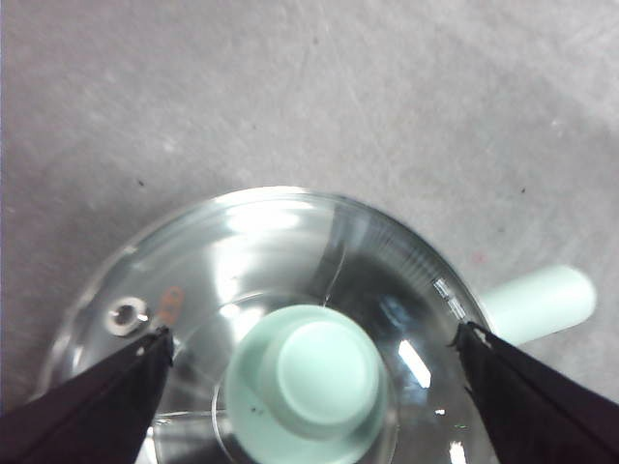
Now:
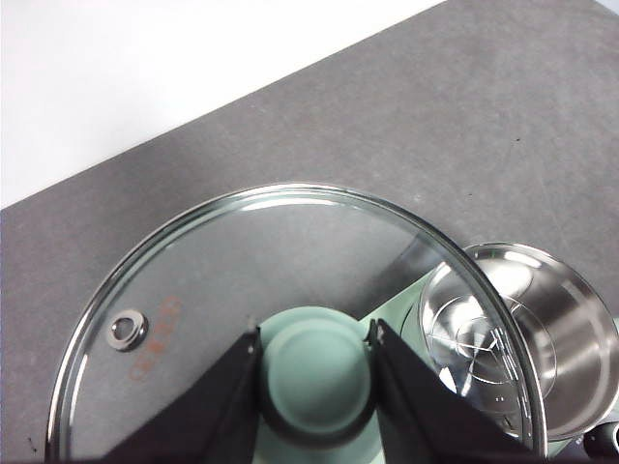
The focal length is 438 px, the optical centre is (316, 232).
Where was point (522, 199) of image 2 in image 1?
[331, 125]
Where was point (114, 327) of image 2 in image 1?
moved
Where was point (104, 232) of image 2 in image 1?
out of view
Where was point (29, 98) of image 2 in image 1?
out of view
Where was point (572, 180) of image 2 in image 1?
[392, 89]
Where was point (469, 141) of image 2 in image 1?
[246, 50]
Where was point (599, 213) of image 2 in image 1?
[432, 128]
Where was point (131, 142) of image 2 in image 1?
out of view
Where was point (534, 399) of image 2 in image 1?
moved
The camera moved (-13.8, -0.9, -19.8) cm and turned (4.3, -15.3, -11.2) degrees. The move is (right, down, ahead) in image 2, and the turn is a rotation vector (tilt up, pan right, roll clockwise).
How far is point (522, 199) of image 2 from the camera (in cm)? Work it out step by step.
In image 1: (331, 125)
Lens distortion: small
With the camera's turn undone = (331, 125) rotated by (-4.3, 15.3, 11.2) degrees = (469, 171)
Disparity in x = 469 − 522 = -53 px
Pixels from centre = 469 − 316 = 153 px
Depth = (focal length × move right − pixels from centre × move ahead) ÷ disparity = (438 × (-13.8) − 153 × (-19.8)) ÷ (-53) = (-6044.4 − (-3029.4)) ÷ (-53) = -3015 ÷ (-53) = 56.9 cm
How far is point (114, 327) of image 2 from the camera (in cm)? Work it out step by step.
In image 1: it moved, so can't triangulate
Estimated depth ≈ 14.3 cm
